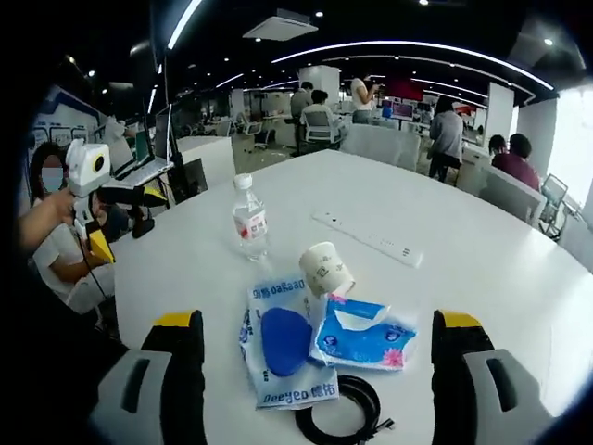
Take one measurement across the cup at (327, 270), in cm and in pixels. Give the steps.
Physical size ≈ 7.0 cm
Edge pixels: (307, 282), (342, 262)
Apparent size = √((342 − 307)² + (282 − 262)²) = 40 px
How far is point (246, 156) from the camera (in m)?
3.907
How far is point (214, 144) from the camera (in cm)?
180.5
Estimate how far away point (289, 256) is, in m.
0.434
